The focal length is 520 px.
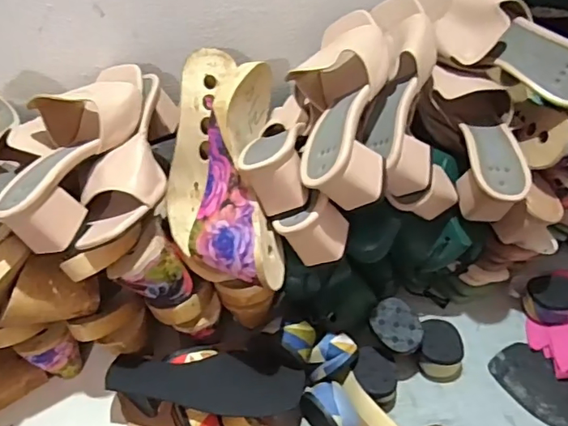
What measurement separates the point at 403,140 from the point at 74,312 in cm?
36.8

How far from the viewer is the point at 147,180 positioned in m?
0.479

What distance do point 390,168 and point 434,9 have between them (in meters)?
0.244

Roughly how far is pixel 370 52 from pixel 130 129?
0.249 metres

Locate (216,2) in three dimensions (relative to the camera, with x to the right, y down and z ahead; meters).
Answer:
(-0.076, -0.237, 0.585)

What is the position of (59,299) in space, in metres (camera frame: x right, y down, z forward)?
(-0.222, 0.085, 0.506)

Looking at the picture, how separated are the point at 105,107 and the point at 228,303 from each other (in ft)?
0.792

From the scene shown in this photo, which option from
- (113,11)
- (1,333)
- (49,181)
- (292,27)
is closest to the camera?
(49,181)

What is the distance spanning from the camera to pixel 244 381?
1.817ft

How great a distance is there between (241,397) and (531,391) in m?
0.322

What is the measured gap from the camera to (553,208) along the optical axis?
57.0 centimetres

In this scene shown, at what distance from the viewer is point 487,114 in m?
0.610

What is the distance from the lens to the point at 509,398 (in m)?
0.596

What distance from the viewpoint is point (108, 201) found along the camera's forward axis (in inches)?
19.90

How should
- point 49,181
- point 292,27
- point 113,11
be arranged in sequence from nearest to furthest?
point 49,181 → point 113,11 → point 292,27

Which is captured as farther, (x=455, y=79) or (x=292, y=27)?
(x=292, y=27)

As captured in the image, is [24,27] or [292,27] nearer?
[24,27]

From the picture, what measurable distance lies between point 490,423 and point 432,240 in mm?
207

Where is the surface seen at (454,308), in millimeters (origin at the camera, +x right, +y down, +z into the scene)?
(215, 121, 674)

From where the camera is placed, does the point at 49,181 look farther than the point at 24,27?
No

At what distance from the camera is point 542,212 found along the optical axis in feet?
1.831

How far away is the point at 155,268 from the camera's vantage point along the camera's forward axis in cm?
49.3

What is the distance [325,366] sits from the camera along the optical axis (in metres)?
0.571
